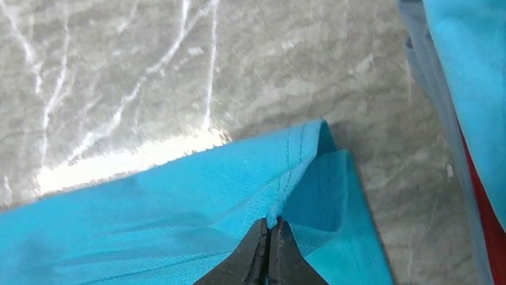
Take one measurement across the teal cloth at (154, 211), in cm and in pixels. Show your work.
Physical size ~ 24.2 cm
Edges: (0, 213), (367, 210)
Size in pixels = sqrt((367 - 0)**2 + (213 - 210)**2) = 367 px
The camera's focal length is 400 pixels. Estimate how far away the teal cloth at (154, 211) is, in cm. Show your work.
Distance from the camera = focal length * physical size / size in pixels = 400 * 24.2 / 367 = 26.4 cm
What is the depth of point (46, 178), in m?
0.264
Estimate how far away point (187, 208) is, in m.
0.250
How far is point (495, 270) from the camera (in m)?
0.196
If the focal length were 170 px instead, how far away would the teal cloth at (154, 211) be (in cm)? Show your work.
Distance from the camera = focal length * physical size / size in pixels = 170 * 24.2 / 367 = 11.2 cm
